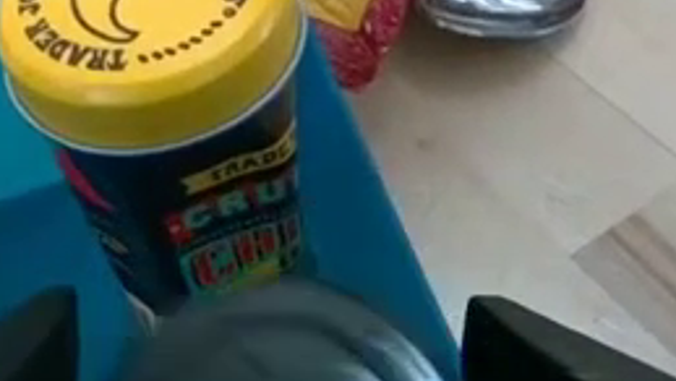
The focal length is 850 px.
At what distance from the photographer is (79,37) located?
120 millimetres

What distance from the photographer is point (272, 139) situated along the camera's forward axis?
134 mm

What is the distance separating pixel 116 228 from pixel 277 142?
32 mm

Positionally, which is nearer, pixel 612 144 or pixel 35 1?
pixel 35 1

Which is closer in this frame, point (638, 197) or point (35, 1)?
point (35, 1)

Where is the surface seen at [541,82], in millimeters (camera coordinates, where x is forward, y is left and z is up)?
(258, -57, 31)

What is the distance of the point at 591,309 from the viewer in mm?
218

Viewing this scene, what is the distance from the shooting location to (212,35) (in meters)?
0.12

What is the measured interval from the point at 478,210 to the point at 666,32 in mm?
84

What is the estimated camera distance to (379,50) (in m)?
0.21

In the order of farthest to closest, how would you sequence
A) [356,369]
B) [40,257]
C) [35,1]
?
[40,257], [35,1], [356,369]

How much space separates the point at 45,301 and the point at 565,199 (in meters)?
0.17

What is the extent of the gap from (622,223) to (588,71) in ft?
0.17

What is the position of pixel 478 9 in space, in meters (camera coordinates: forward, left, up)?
(0.247, -0.038, 0.051)

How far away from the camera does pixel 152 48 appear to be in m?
0.12

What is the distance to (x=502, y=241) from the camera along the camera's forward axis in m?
0.23

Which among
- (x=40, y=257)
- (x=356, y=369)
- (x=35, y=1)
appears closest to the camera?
(x=356, y=369)

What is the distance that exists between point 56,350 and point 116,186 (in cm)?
4.5

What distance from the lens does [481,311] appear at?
103 mm

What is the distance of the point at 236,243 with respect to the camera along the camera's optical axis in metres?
0.15

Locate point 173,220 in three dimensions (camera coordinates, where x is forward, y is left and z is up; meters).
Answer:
(0.137, 0.027, -0.005)

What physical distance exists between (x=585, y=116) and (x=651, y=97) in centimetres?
1.9

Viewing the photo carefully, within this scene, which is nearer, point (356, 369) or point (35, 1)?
point (356, 369)
